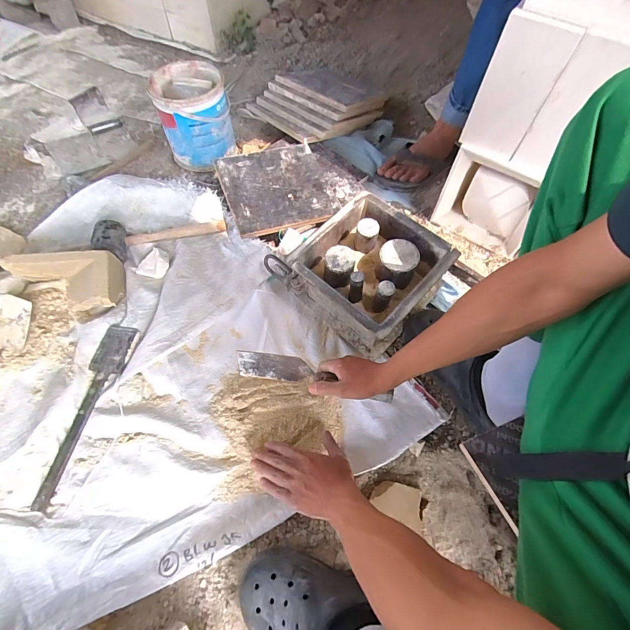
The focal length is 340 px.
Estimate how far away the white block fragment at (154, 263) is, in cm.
74.4
